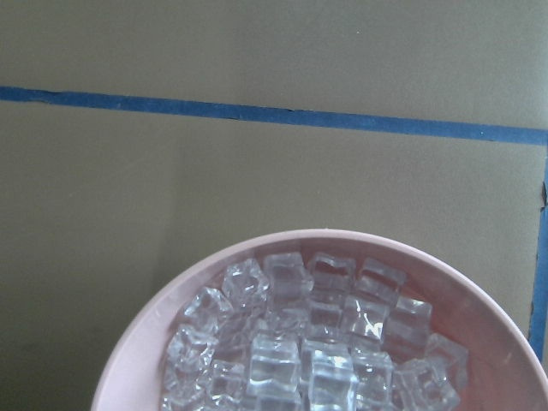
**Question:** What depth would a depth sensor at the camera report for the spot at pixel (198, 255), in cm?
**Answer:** 26.9 cm

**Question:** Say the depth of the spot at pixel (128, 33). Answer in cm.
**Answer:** 27.2 cm

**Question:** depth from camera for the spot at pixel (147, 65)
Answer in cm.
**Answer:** 27.1 cm

